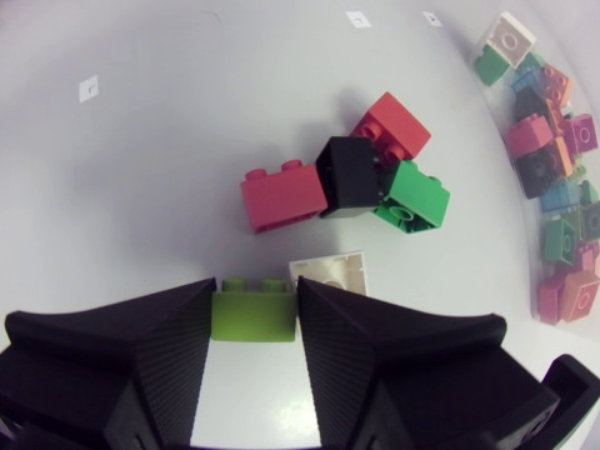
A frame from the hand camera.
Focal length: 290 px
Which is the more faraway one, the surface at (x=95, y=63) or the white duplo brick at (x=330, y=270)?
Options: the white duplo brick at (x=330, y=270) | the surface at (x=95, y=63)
the surface at (x=95, y=63)
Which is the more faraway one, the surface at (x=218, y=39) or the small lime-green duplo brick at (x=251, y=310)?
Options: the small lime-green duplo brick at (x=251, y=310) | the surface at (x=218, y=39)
the surface at (x=218, y=39)
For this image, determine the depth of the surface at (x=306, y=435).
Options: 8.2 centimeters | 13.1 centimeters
13.1 centimeters
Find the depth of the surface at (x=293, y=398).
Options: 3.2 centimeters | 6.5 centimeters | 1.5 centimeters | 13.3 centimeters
13.3 centimeters
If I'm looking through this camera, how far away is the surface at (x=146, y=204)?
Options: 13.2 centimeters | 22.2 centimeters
13.2 centimeters
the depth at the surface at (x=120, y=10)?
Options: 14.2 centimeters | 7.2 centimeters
14.2 centimeters
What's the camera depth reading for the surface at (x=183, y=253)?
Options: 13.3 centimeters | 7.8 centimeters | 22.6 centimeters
13.3 centimeters
